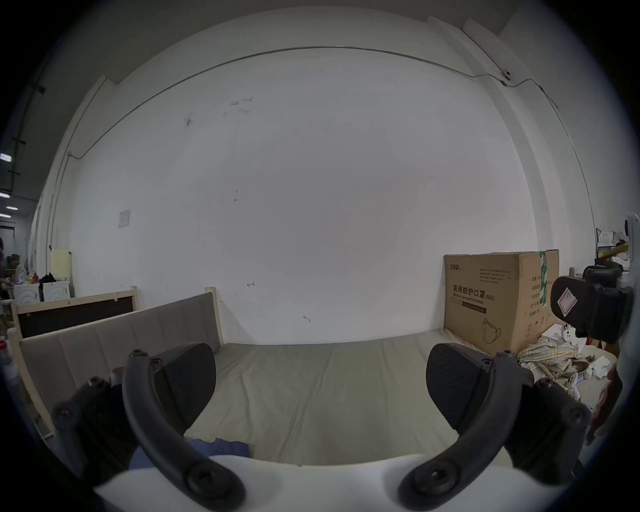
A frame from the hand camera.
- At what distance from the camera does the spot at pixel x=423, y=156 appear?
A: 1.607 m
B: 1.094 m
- B
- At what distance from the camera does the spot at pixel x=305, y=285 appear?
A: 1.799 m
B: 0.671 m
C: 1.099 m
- C
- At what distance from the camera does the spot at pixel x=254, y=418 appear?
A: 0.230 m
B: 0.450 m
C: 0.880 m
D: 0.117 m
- B
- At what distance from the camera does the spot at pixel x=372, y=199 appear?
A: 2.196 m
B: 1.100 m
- B
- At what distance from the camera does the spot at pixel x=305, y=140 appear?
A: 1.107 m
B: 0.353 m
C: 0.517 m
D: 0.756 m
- A
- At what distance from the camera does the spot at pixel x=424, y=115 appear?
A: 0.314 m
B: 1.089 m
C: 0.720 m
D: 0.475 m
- B
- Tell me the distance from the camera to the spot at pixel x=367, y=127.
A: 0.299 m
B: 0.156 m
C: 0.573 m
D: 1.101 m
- D
